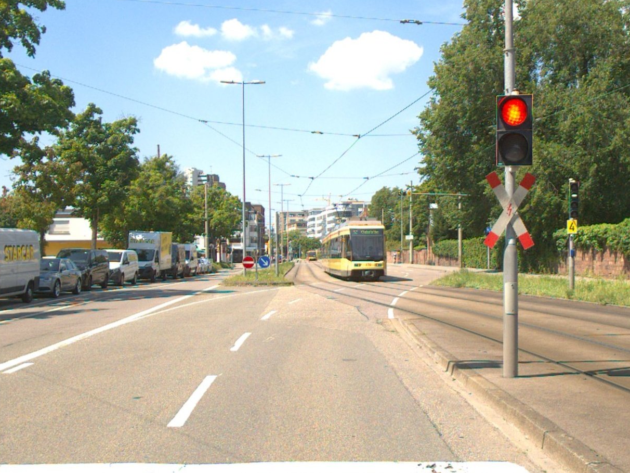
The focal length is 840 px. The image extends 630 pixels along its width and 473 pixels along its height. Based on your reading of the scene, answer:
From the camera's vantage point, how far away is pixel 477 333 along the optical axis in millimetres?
14860

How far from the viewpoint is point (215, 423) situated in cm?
756

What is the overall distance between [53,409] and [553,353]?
267 inches

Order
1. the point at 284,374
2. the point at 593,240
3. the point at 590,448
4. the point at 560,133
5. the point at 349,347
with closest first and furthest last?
1. the point at 590,448
2. the point at 284,374
3. the point at 349,347
4. the point at 593,240
5. the point at 560,133

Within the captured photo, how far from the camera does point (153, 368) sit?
11258mm

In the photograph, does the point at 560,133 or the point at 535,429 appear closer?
the point at 535,429

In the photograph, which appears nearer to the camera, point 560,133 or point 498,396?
point 498,396

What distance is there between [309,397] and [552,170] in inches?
1615

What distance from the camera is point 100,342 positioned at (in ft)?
48.8

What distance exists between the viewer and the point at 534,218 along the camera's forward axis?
48.0 meters

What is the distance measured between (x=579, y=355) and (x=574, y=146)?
38.1m

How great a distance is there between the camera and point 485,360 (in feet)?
35.0

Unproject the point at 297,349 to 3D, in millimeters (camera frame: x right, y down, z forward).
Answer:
(-280, 1699, 13253)

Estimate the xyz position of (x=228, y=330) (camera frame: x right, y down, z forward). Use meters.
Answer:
(-1.72, 1.78, 16.72)

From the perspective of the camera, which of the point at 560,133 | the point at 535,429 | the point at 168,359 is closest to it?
the point at 535,429

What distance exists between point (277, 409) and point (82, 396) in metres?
2.24

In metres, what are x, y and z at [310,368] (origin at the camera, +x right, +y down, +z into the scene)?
(-0.06, 1.66, 11.08)

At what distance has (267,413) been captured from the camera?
800 centimetres

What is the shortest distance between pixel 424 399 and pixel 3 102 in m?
22.7

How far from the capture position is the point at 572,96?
46829mm

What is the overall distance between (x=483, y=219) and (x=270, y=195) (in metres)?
23.8

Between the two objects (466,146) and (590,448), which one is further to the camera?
(466,146)

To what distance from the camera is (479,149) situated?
52165mm
